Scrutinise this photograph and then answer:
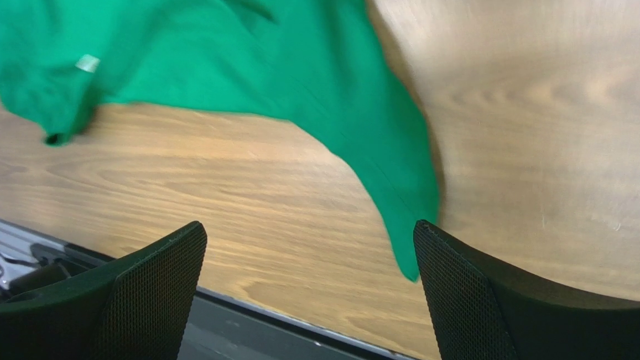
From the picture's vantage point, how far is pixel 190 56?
11.19 inches

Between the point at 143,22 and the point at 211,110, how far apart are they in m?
0.09

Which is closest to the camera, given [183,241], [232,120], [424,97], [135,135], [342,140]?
[183,241]

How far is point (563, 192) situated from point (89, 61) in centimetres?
39.9

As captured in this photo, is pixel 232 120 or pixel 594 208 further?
pixel 232 120

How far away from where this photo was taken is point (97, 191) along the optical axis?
423mm

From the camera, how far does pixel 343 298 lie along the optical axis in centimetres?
28.3

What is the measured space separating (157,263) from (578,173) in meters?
0.20

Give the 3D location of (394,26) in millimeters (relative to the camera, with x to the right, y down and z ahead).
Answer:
(42, -87, 203)

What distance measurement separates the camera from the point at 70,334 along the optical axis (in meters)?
0.07

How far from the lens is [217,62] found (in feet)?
0.89

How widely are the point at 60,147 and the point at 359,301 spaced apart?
40.1cm

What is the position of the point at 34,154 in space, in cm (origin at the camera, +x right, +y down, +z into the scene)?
(-37.8, -3.4, 47.4)

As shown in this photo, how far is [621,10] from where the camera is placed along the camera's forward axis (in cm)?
15.5

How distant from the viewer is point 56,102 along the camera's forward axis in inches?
15.67

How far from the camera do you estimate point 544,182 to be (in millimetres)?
189

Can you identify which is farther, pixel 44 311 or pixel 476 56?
pixel 476 56

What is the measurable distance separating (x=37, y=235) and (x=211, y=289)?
1.244ft

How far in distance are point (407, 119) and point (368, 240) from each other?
0.298 feet

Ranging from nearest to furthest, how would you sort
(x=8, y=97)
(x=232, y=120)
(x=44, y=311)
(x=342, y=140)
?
1. (x=44, y=311)
2. (x=342, y=140)
3. (x=232, y=120)
4. (x=8, y=97)

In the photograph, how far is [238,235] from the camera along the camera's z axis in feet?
1.05

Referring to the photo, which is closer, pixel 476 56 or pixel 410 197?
pixel 476 56

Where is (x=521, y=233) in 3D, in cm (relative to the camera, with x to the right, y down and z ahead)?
(11.4, 3.0, 20.2)
